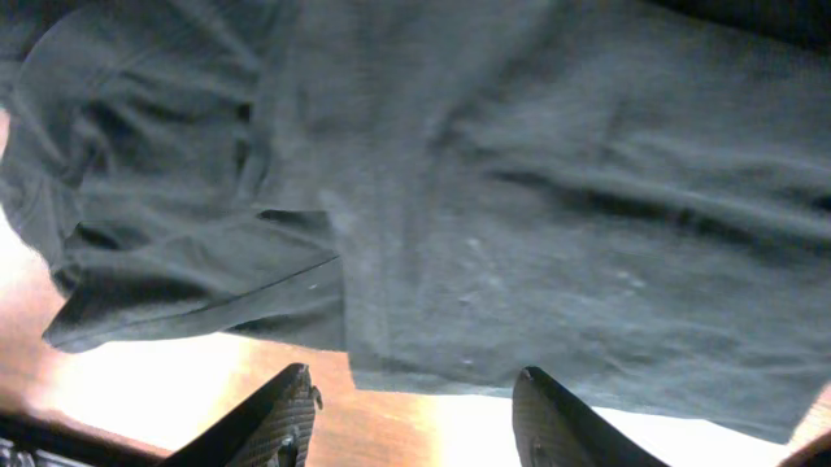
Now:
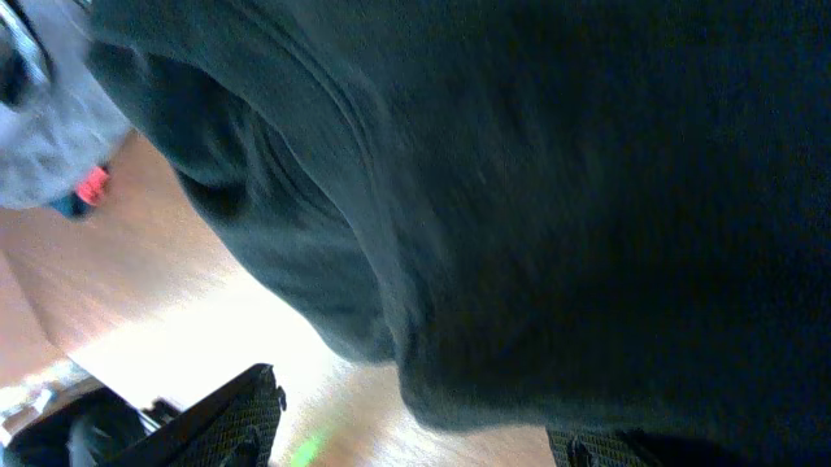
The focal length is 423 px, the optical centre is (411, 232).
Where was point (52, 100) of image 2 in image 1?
out of view
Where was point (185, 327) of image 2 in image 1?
out of view
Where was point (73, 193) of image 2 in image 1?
out of view
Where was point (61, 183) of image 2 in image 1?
out of view
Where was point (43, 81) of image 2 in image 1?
out of view
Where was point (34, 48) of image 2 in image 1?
out of view
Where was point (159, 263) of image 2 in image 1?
out of view
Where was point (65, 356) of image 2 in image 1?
out of view
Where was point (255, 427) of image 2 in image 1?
on the gripper
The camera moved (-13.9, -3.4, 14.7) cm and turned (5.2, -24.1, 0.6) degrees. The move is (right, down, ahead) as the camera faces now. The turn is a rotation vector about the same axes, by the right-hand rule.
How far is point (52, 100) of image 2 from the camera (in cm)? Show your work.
Same point in image 1: out of view, so can't triangulate
Depth by eye ≈ 22.9 cm
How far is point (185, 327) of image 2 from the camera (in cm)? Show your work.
Same point in image 1: out of view, so can't triangulate
Depth by eye ≈ 35.8 cm
